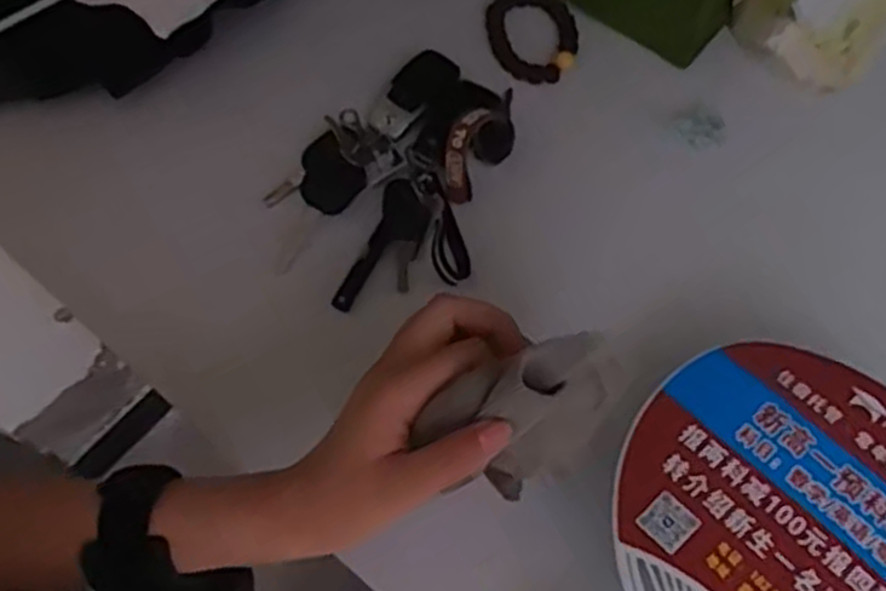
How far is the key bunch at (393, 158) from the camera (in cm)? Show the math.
Opposite edges: (510, 90), (346, 312)
Physical size ~ 18.3 cm
Size in the image = sqrt((510 - 346)**2 + (312 - 90)**2) = 276 px
Focal length ~ 880 px
Depth = focal length * physical size / size in the image = 880 * 18.3 / 276 = 58.3 cm
